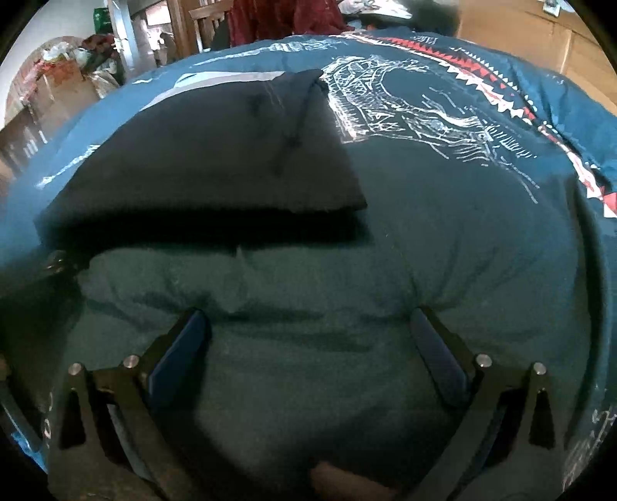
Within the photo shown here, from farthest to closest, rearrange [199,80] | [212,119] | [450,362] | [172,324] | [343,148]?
[199,80] → [212,119] → [343,148] → [172,324] → [450,362]

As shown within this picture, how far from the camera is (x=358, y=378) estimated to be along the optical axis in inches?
3.08

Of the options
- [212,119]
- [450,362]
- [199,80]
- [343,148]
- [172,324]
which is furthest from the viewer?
[199,80]

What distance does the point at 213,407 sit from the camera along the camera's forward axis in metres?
0.074

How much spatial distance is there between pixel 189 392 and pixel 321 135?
6.04 inches

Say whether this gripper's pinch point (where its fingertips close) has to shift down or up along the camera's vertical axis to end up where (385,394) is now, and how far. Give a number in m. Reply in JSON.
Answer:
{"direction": "down", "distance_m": 0.020}

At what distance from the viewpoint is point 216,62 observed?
0.477 metres

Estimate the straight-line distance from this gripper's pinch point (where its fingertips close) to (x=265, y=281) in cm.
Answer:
4.0

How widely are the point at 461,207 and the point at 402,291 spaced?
0.220 feet

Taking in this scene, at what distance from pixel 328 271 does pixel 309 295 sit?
0.045 feet

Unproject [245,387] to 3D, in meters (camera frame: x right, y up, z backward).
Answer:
(-0.023, -0.055, -0.079)

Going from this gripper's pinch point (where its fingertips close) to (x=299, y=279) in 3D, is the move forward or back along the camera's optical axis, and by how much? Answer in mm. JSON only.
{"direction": "back", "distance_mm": 29}

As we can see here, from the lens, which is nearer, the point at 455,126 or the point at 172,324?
the point at 172,324

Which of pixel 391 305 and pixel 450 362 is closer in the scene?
pixel 450 362

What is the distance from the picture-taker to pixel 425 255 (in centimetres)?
10.1

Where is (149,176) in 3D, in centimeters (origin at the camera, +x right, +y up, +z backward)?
(-9.5, 4.3, -11.8)

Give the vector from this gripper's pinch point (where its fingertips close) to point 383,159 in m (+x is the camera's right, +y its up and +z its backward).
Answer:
(0.052, 0.095, -0.017)

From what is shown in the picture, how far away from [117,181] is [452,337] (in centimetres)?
19.9

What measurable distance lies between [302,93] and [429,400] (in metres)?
0.234

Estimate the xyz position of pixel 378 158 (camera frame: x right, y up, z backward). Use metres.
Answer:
(0.050, 0.060, -0.147)

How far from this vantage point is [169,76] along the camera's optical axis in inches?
18.80

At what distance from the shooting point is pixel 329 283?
0.098 meters

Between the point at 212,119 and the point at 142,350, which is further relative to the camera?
the point at 212,119

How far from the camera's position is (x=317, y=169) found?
0.362 ft

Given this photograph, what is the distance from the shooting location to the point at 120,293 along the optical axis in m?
0.097

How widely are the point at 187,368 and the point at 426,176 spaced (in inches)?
6.46

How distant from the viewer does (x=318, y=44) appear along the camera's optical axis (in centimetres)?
49.7
